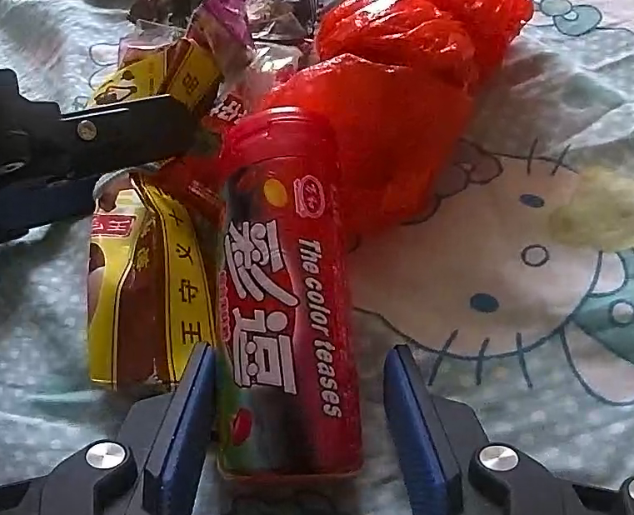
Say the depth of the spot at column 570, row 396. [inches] About 4.5 inches
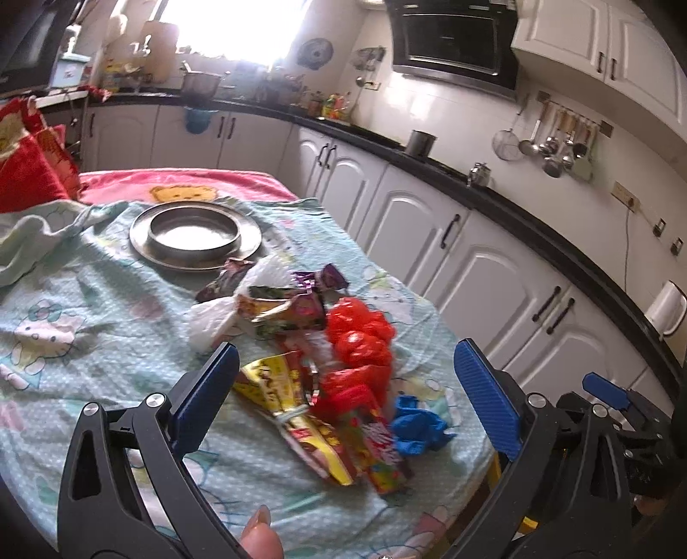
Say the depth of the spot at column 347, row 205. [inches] About 46.7 inches
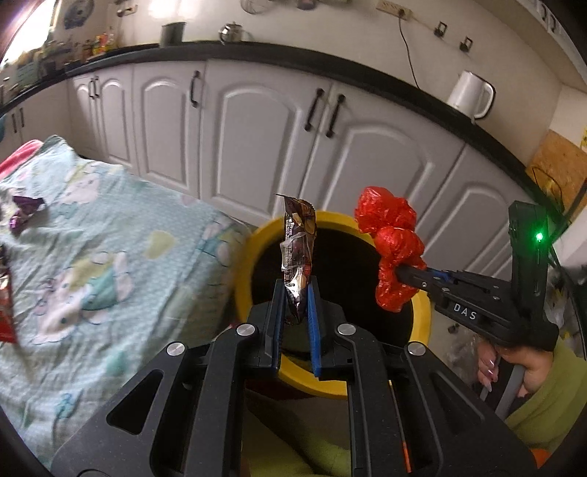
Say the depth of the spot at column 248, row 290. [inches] About 9.4 inches
